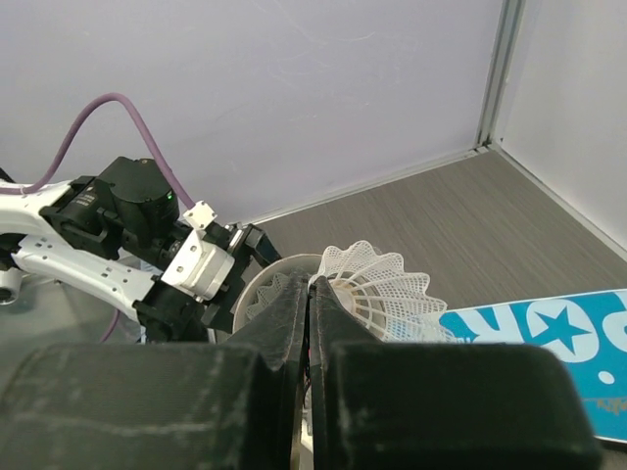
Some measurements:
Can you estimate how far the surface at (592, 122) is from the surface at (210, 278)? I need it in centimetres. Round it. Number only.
71
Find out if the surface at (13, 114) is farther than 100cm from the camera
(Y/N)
N
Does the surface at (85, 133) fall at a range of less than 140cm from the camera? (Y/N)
Y
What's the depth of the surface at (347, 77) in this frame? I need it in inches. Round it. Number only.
29
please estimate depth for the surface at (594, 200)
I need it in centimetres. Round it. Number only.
71
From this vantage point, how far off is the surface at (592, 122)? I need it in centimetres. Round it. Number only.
67
